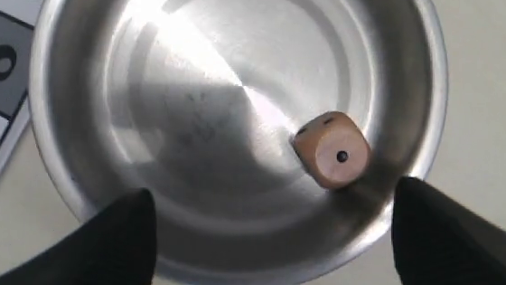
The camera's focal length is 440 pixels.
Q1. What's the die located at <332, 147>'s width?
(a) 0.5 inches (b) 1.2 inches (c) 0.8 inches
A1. (b) 1.2 inches

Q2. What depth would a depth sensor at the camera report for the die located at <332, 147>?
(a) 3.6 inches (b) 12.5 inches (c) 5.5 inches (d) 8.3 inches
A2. (d) 8.3 inches

